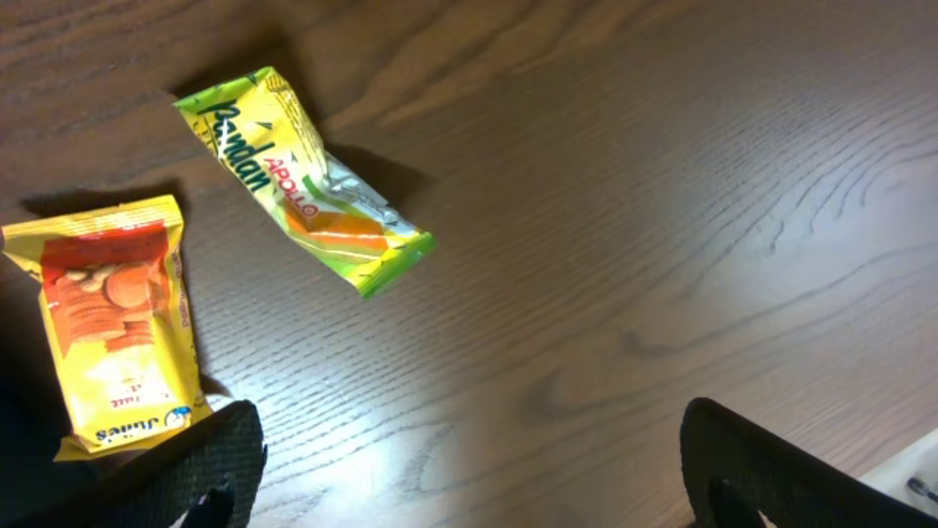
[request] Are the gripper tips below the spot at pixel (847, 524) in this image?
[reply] No.
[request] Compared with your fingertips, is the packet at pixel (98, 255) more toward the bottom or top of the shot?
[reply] Top.
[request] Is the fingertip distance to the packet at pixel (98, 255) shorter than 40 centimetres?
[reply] Yes.
